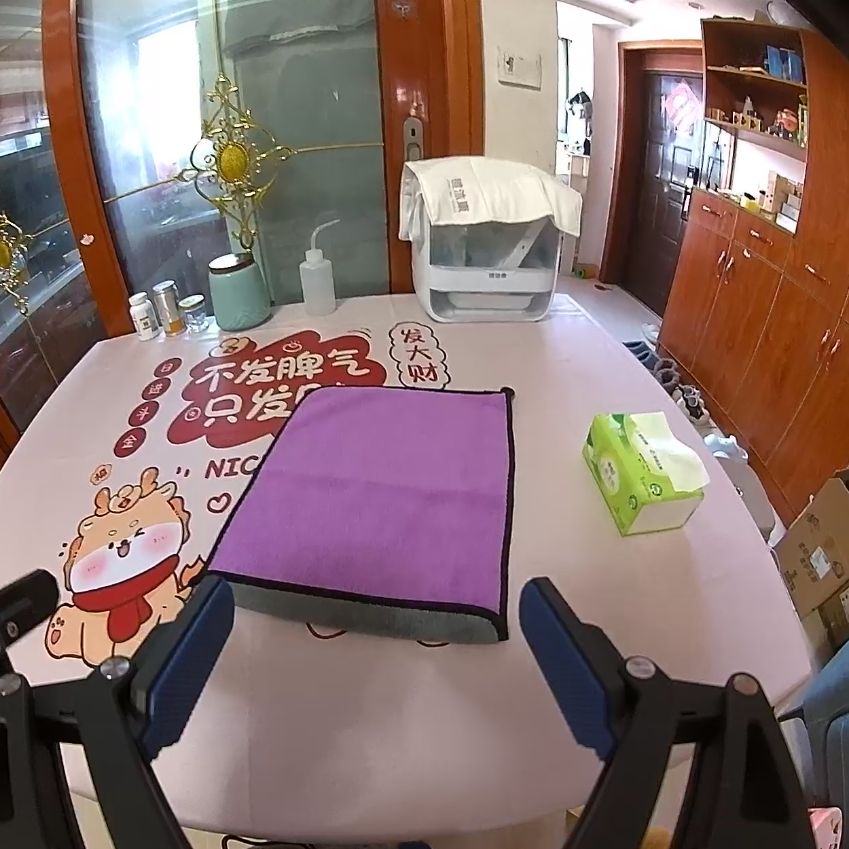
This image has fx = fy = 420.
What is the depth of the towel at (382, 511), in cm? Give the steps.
Real size ~ 29.6 cm
Edges: (235, 506), (510, 517)
Size in the image = sqrt((510 - 235)**2 + (517 - 506)**2) = 275 px
Depth = focal length * real size / size in the image = 420 * 29.6 / 275 = 45.2 cm
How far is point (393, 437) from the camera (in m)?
0.504
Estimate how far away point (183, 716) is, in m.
0.079
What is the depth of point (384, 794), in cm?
24.3
